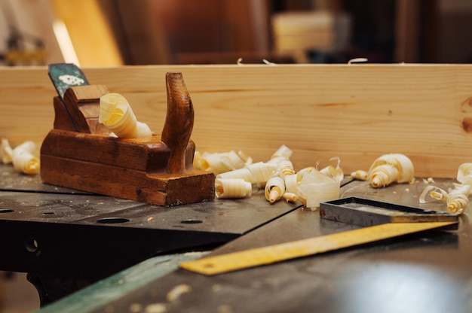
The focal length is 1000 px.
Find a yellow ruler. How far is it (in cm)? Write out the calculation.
Position in the image: (304, 248)
Endpoints: (180, 266), (456, 221)
Apparent span = √((456 − 180)² + (266 − 221)²) = 280 px
True span ≈ 24.8 cm
Depth = focal length × true span ÷ apparent span = 1000 × 24.8 ÷ 280 = 88.6 cm
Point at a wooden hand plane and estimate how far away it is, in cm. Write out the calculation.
Position in the image: (118, 156)
Endpoints: (54, 123), (214, 181)
Apparent span = √((214 − 54)² + (181 − 123)²) = 170 px
True span ≈ 19.2 cm
Depth = focal length × true span ÷ apparent span = 1000 × 19.2 ÷ 170 = 112.9 cm
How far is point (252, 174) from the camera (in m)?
1.162
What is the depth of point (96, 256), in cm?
98.9
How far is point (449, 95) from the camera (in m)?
1.223
